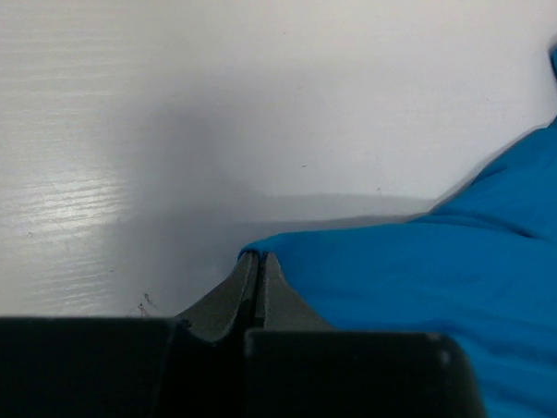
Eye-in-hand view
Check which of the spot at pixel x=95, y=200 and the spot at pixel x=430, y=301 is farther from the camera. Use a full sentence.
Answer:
Between the spot at pixel x=95, y=200 and the spot at pixel x=430, y=301, the greater distance from the camera belongs to the spot at pixel x=430, y=301.
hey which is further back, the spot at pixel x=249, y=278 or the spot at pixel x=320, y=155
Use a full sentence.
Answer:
Between the spot at pixel x=249, y=278 and the spot at pixel x=320, y=155, the greater distance from the camera belongs to the spot at pixel x=320, y=155.
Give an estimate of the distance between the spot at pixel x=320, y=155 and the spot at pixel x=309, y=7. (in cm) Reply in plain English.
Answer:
Straight-line distance, the spot at pixel x=320, y=155 to the spot at pixel x=309, y=7: 8.6 centimetres.
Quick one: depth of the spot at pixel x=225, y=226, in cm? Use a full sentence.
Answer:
The estimated depth of the spot at pixel x=225, y=226 from the camera is 20.1 centimetres.
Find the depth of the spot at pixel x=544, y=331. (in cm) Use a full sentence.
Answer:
Along the camera's viewing axis, the spot at pixel x=544, y=331 is 24.8 centimetres out.
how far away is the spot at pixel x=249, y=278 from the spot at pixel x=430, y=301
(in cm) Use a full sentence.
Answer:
The vector from the spot at pixel x=430, y=301 to the spot at pixel x=249, y=278 has a length of 15.9 centimetres.
